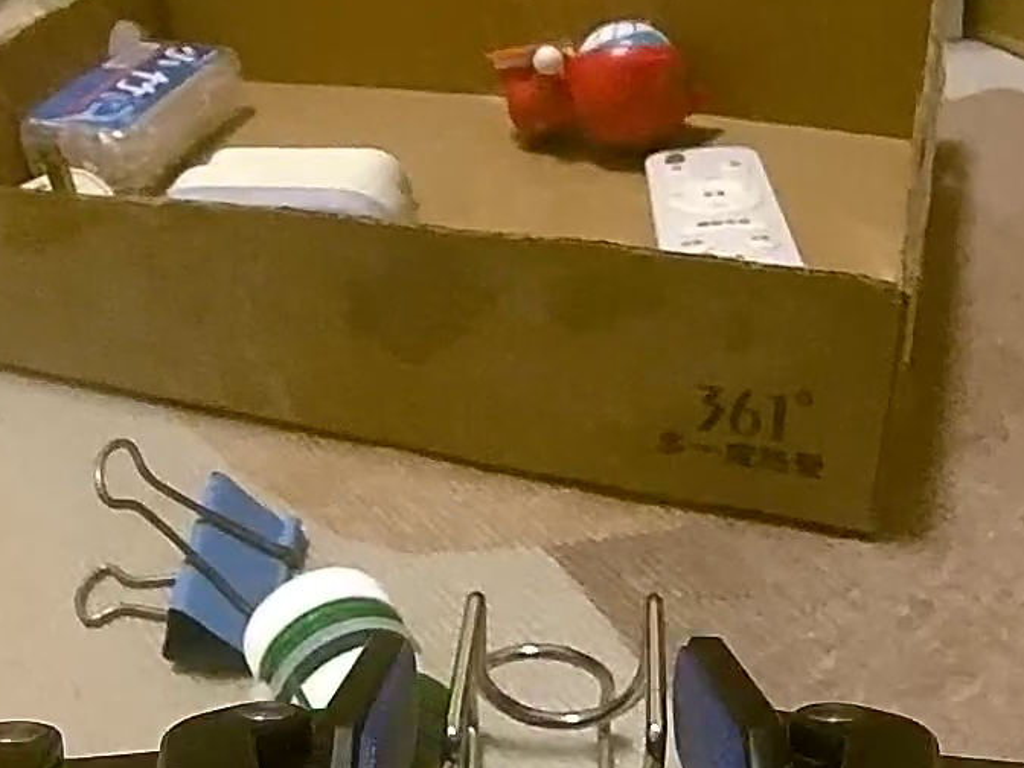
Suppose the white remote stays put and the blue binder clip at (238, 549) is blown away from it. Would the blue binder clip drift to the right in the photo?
no
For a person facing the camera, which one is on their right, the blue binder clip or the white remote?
the blue binder clip
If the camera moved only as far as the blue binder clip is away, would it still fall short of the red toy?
yes
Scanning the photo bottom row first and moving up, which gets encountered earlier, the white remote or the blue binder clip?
the blue binder clip
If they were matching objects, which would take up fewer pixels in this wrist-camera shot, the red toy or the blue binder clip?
the red toy
